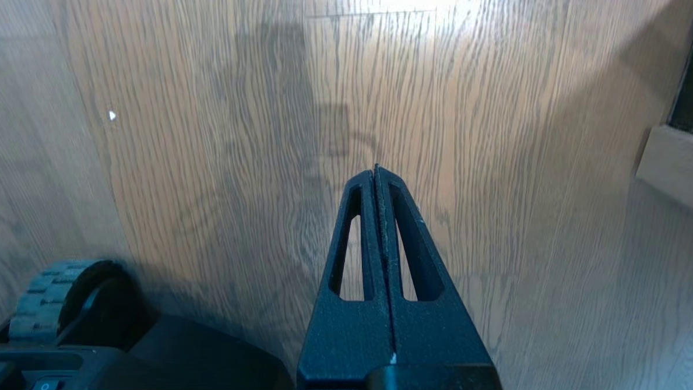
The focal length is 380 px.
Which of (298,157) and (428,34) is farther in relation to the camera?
(298,157)

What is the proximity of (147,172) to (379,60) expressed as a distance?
292 millimetres

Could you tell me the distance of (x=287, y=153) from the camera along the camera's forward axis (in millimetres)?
424

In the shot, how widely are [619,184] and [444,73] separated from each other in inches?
9.78

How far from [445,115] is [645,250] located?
1.039ft

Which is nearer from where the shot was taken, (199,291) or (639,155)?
(639,155)

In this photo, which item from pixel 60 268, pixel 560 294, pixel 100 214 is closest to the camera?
pixel 60 268

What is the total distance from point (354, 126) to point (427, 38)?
11.5 centimetres

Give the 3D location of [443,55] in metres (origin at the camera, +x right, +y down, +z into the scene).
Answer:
(0.098, -0.143, 0.383)

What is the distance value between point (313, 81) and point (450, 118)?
0.153 m

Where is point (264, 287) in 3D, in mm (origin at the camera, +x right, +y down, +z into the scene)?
(-111, 123, 500)

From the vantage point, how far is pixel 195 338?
1.472 feet

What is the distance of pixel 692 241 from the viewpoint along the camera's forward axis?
464 mm

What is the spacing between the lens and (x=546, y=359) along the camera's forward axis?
1.773ft

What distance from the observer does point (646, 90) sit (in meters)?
0.392

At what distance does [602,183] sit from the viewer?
1.424ft

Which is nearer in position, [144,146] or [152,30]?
[152,30]

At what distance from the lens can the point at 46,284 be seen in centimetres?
39.2

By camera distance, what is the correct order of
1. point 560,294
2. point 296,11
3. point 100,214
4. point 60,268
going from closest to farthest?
1. point 296,11
2. point 60,268
3. point 100,214
4. point 560,294

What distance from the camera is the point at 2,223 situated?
0.461 meters

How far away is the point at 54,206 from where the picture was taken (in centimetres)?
45.1

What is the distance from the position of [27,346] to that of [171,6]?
0.354m

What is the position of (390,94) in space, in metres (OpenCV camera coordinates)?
(0.046, -0.108, 0.398)
